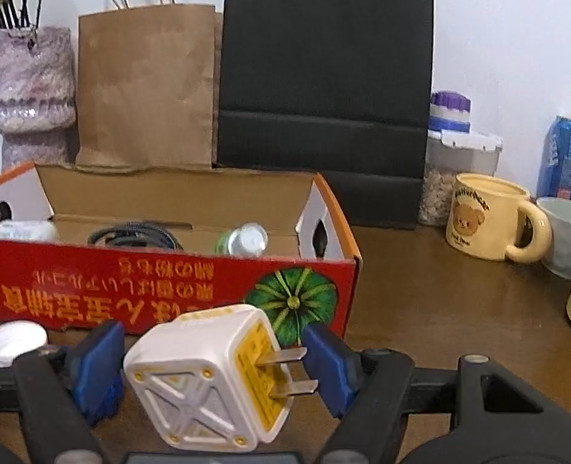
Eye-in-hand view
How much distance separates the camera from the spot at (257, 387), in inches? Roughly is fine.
That's 5 in.
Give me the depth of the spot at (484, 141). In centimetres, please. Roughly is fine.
That's 51 cm.
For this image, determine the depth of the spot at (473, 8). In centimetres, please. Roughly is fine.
I'd say 56 cm.
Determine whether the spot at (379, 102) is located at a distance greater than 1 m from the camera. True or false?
False
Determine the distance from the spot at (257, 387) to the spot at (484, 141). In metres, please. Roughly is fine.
That's roughly 0.49 m.
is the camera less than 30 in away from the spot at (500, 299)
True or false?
True
